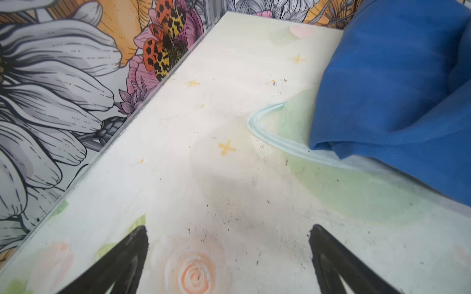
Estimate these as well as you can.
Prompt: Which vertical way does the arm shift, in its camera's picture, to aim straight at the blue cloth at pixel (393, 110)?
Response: up

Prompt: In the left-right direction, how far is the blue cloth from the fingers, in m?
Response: 0.157 m right

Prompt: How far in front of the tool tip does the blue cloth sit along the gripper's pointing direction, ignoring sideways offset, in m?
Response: 0.089 m

